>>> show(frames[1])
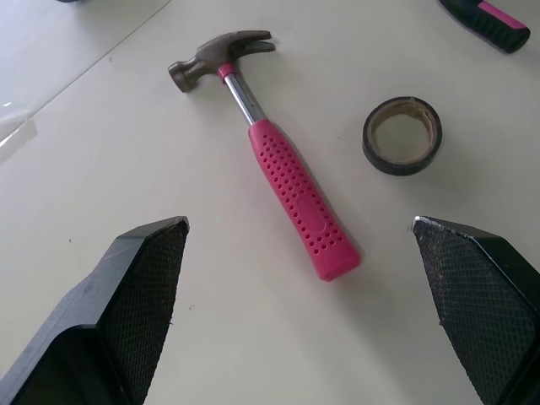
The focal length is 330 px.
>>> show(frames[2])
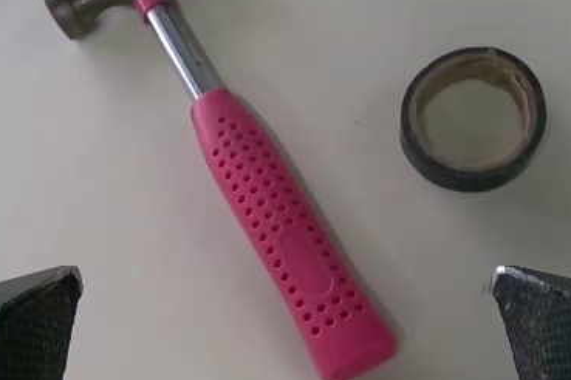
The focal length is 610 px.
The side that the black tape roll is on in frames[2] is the right.
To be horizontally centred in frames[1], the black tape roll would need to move left.
